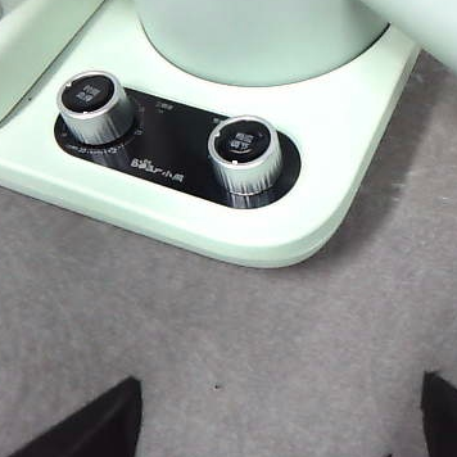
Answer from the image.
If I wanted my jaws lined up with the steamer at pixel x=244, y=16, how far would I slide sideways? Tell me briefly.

1.6 cm to the left, more or less.

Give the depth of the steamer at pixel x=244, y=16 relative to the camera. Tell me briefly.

I'd say 27.1 cm.

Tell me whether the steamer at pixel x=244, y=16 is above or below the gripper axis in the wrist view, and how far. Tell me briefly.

Go 7.9 cm up.

